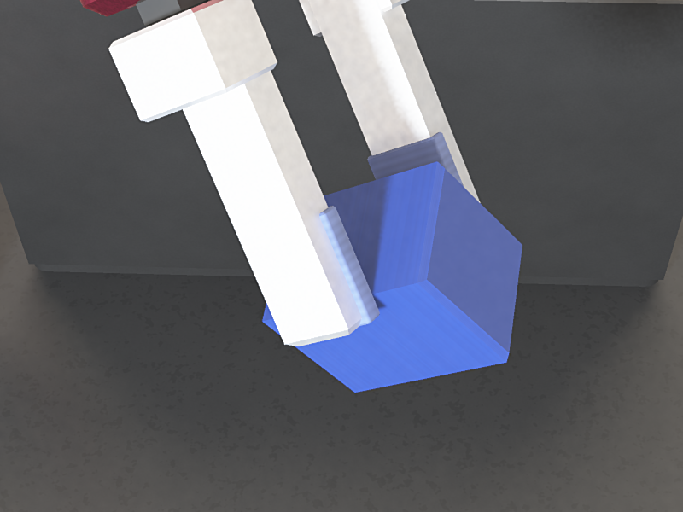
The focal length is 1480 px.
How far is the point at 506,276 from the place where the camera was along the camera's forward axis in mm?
366

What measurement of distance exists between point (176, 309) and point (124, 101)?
0.148m

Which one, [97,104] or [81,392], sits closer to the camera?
[97,104]

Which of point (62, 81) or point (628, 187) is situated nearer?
point (62, 81)

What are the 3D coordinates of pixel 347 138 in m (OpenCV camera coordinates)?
(0.003, -0.057, 0.714)

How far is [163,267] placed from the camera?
816 mm

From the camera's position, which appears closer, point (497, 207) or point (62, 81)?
point (62, 81)

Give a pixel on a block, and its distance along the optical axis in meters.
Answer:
(423,282), 0.337 meters

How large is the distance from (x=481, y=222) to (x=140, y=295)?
1.551ft

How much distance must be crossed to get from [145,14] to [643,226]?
1.590ft

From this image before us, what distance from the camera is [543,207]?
29.68 inches

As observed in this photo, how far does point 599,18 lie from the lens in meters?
0.637

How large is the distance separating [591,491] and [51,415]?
272 mm

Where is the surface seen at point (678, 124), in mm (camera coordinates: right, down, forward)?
(158, -62, 694)

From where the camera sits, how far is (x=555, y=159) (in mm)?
720

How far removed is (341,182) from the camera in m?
0.743

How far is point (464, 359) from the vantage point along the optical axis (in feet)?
1.188

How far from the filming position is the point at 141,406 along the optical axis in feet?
2.473
